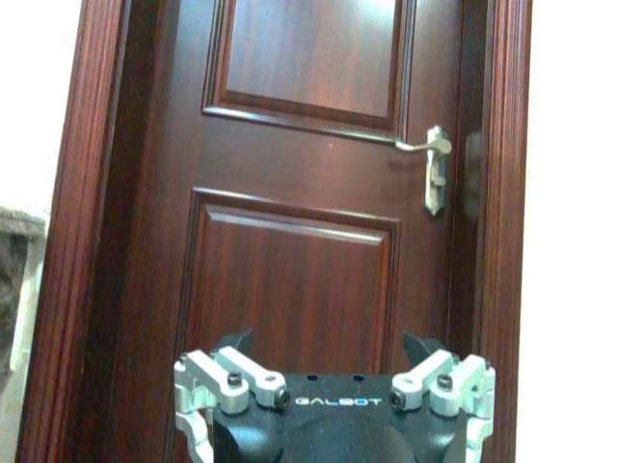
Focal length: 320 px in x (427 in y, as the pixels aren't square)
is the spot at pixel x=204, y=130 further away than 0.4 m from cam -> Yes
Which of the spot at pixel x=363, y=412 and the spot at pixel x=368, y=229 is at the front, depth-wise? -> The spot at pixel x=363, y=412
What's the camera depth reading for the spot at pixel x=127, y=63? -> Roughly 0.577 m
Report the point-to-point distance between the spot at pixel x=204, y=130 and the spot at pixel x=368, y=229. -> Roughly 0.382 m
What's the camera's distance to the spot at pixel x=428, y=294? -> Roughly 0.661 m
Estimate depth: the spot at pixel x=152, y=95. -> Roughly 0.654 m
